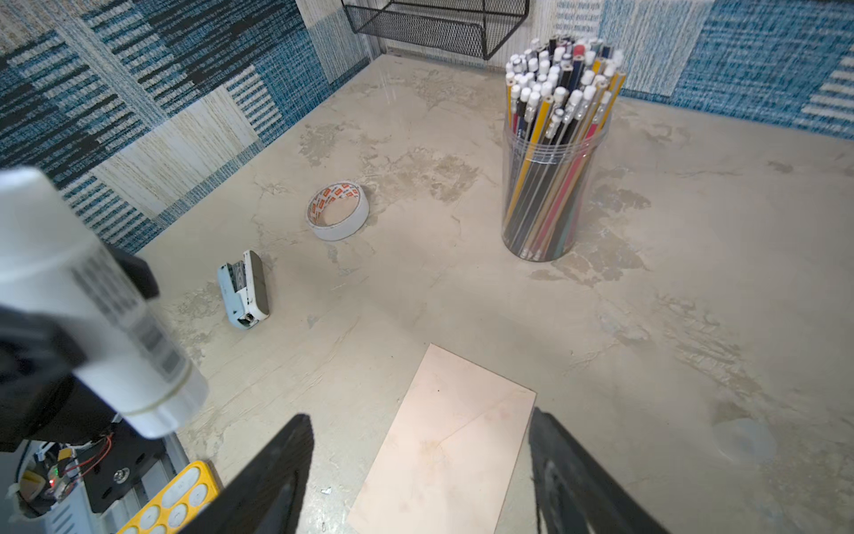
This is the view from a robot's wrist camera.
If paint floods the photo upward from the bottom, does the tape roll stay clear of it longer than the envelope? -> yes
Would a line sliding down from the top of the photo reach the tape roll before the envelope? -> yes
